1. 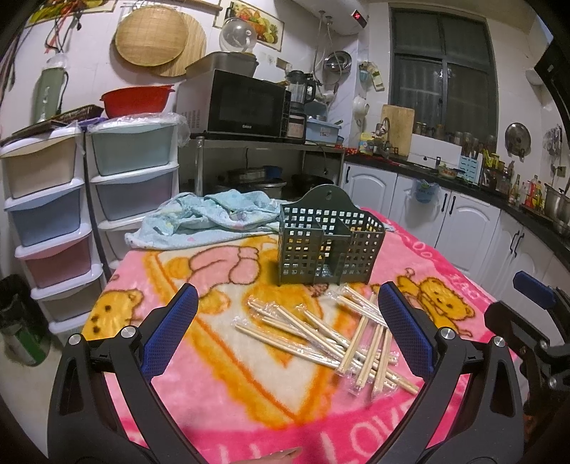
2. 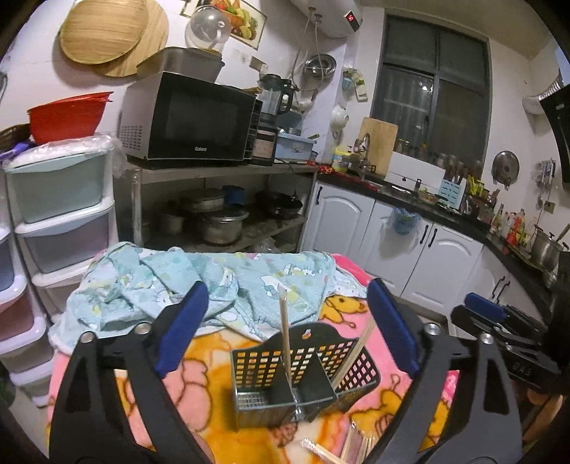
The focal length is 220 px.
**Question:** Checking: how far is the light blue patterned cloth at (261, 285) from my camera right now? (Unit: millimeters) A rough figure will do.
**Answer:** Roughly 477 millimetres.

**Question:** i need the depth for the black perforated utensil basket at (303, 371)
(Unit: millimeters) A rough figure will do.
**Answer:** The camera is 269 millimetres from the black perforated utensil basket at (303, 371).

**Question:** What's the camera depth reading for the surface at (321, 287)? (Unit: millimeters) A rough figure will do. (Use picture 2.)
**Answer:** It's 538 millimetres away.

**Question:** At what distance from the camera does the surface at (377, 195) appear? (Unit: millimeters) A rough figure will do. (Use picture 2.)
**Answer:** About 1293 millimetres from the camera.

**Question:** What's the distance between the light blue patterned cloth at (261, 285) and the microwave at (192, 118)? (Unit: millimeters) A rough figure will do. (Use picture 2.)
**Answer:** The distance is about 518 millimetres.

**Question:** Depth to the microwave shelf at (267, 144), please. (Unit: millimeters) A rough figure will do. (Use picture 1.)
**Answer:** 947 millimetres or so.

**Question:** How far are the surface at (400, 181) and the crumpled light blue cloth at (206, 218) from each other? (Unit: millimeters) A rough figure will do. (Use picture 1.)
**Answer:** Just about 1344 millimetres.

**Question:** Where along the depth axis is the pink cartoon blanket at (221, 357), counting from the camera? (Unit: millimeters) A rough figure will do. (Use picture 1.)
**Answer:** That's 221 millimetres.

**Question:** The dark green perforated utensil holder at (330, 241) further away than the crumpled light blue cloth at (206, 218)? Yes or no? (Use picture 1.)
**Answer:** no

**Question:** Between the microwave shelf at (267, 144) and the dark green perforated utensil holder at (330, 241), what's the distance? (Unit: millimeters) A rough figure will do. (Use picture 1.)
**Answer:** That's roughly 719 millimetres.

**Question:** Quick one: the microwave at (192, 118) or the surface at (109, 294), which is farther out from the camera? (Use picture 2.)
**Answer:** The microwave at (192, 118) is further.

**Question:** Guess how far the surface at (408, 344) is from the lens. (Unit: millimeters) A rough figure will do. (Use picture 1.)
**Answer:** The camera is 72 millimetres from the surface at (408, 344).

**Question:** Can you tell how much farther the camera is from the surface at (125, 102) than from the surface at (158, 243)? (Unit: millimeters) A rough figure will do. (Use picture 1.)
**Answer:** 68 millimetres, approximately.

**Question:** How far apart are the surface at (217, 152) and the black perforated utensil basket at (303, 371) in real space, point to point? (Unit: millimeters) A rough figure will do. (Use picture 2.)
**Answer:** It comes to 683 millimetres.

